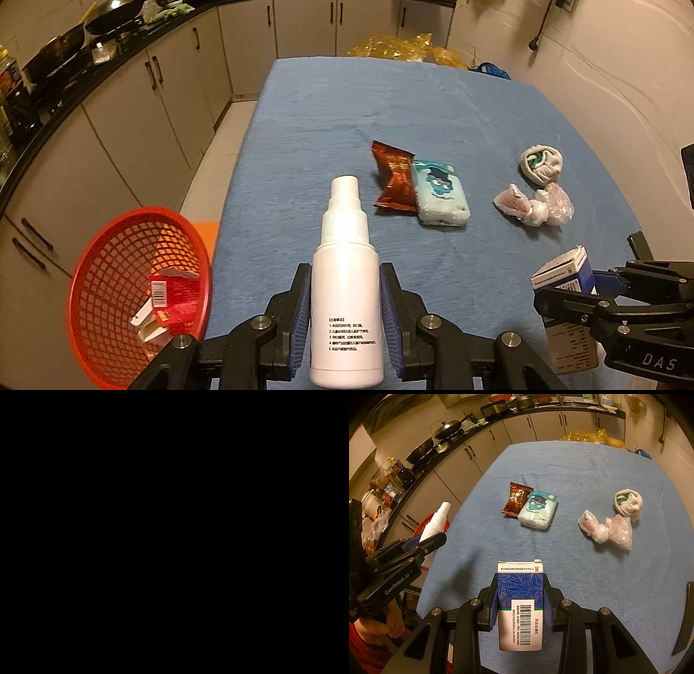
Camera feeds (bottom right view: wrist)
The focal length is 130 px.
1. Estimate the pale green tissue pack at <538, 510>'s real width, not how big it looks in the image. (Unit: centimetres)
5.6
2. Let me know the depth of the blue-and-white cardboard medicine box at <520, 601>. (Unit: centimetres)
9.2
3. Where along the depth axis is the pale green tissue pack at <538, 510>, counting from the camera (centimetres)?
22.7
